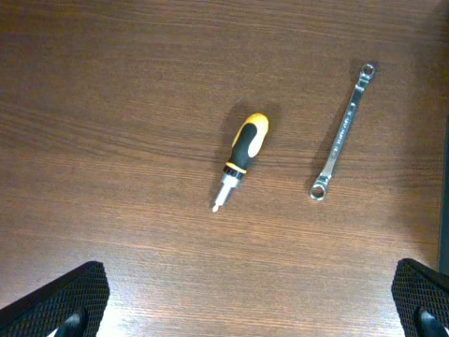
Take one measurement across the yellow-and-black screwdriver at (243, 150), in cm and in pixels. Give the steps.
Real size: about 12.1 cm
Edges: (213, 211), (262, 114)
Size in the image = sqrt((262 - 213)^2 + (211 - 114)^2) = 109 px
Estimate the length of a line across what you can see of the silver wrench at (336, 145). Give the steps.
Real size: about 17.0 cm
Edges: (314, 199), (371, 65)
Size in the image = sqrt((371 - 314)^2 + (199 - 65)^2) = 146 px
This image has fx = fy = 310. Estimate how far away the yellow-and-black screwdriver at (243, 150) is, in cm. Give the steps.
Depth = focal length * real size / size in the image = 310 * 12.1 / 109 = 34.4 cm
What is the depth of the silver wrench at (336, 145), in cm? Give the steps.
Depth = focal length * real size / size in the image = 310 * 17.0 / 146 = 36.1 cm
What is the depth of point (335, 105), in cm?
35.6
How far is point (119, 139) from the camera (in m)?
0.361
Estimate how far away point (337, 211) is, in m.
0.347
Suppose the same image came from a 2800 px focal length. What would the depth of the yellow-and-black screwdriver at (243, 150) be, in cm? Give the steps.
Depth = focal length * real size / size in the image = 2800 * 12.1 / 109 = 310.8 cm
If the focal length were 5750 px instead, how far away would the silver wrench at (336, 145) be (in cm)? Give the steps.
Depth = focal length * real size / size in the image = 5750 * 17.0 / 146 = 669.5 cm
